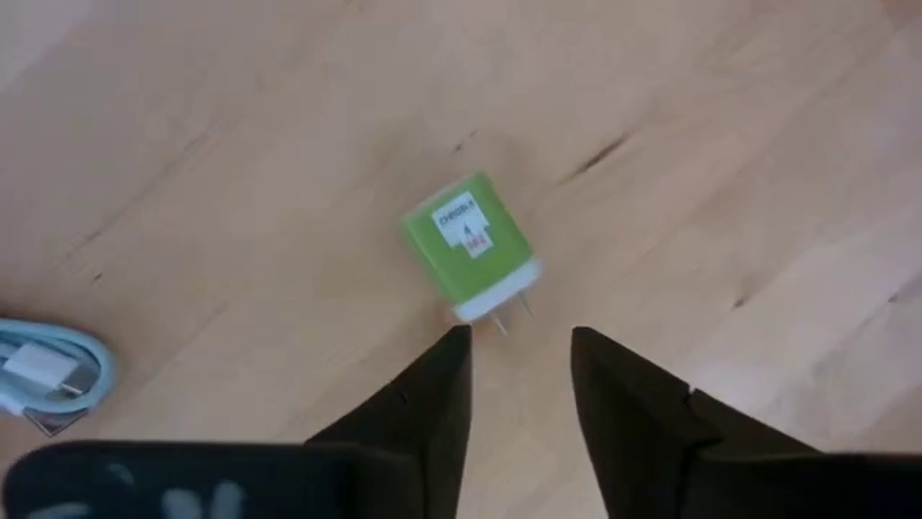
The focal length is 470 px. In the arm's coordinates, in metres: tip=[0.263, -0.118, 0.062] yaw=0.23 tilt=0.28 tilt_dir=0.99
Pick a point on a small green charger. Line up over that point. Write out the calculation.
Small green charger: pixel (468, 247)
Going straight down, the gripper lands at: (482, 317)
Error right in the image ≈ -0.004 m
Error up in the image ≈ 0.019 m
Image right, in the arm's axes = (cos(yaw), sin(yaw)) = (cos(0.23), sin(0.23)) = (0.974, 0.228)
Image up, in the arm's axes = (-sin(yaw), cos(yaw)) = (-0.228, 0.974)
Move = error right * image right + error up * image up = -0.004 * (0.974, 0.228) + 0.019 * (-0.228, 0.974) = (-0.008, 0.018) m
Goal = tip + move = (0.263, -0.118) + (-0.008, 0.018) = (0.255, -0.100) m
Distance to move = sqrt((-0.008)^2 + 0.018^2) = 0.01970 m
Already lined up (within 0.02 m)? 0.01970 < 0.02, so yes
